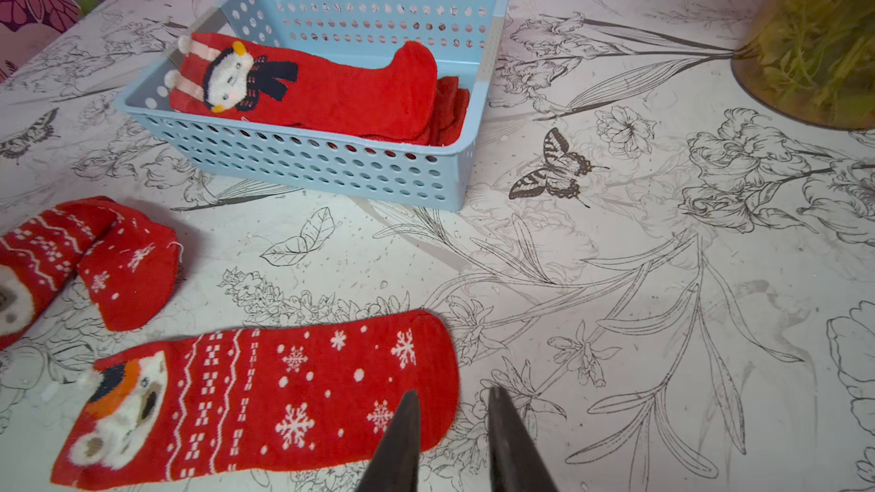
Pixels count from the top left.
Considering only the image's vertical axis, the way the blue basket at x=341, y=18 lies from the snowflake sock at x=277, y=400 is up.
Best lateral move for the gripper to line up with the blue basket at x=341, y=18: left.
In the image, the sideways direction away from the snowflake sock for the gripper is right.
